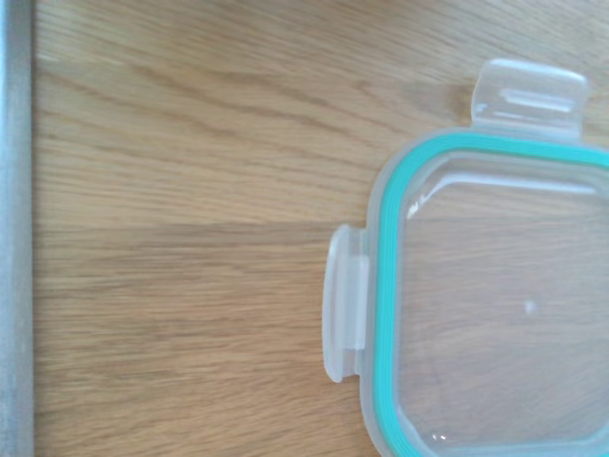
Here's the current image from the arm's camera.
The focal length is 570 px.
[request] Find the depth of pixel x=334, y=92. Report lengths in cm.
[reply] About 20.2 centimetres
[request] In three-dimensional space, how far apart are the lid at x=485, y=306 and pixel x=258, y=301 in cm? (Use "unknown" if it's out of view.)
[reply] About 8.7 centimetres
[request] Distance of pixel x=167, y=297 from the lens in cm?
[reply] About 17.9 centimetres
